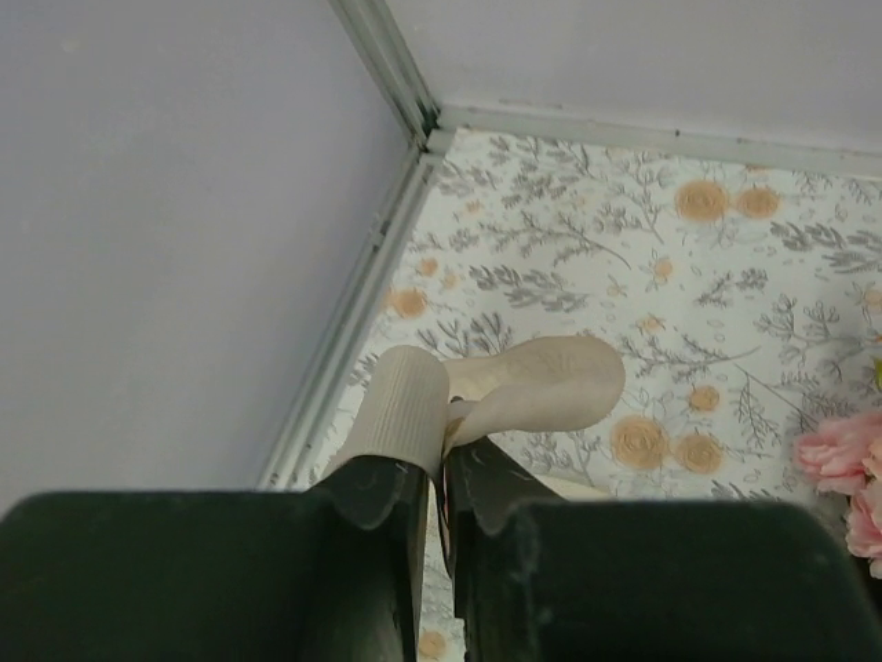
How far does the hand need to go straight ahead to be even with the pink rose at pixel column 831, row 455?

6.7 cm

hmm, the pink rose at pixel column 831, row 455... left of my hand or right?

Right

